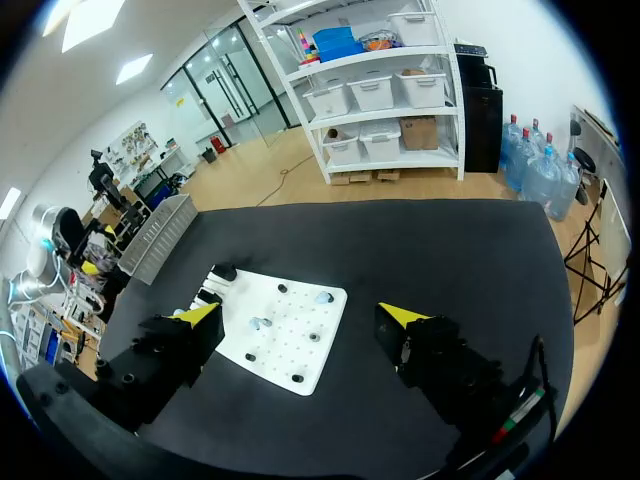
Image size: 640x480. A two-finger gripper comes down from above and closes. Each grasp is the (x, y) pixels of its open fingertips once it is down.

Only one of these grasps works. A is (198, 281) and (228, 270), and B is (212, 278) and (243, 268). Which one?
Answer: B

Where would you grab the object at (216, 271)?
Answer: [[211, 281], [245, 268]]

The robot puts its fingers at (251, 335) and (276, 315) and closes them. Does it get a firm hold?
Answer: Yes

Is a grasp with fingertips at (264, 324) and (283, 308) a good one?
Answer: No

